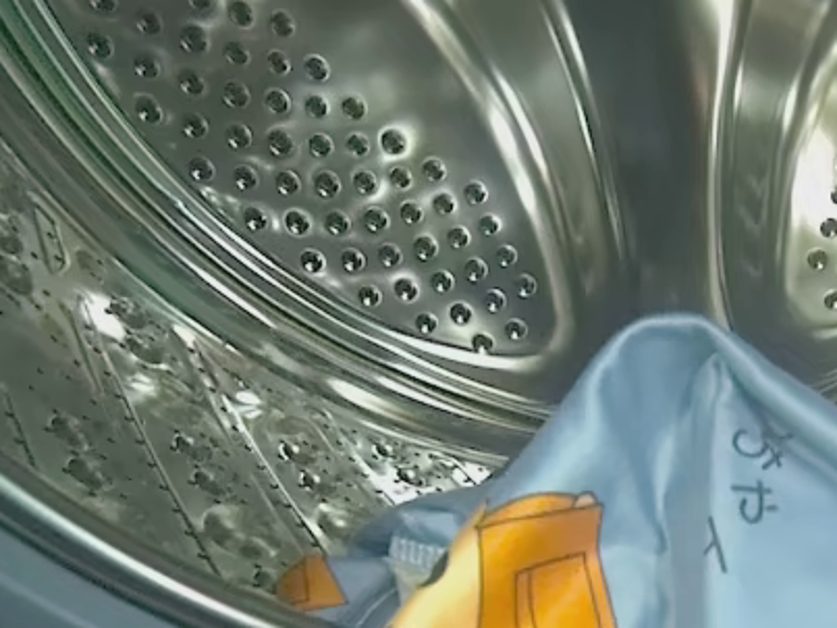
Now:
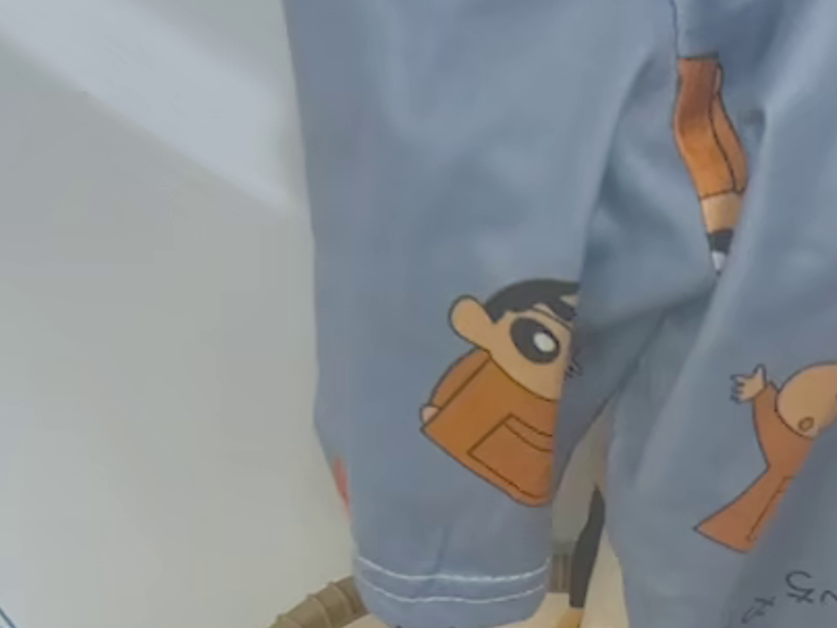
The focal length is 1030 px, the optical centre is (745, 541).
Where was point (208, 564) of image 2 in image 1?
out of view
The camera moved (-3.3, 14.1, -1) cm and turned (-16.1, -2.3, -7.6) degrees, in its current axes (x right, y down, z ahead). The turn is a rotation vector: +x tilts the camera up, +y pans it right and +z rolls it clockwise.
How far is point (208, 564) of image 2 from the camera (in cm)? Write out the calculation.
In image 1: out of view, so can't triangulate
Depth by eye ≈ 31.4 cm
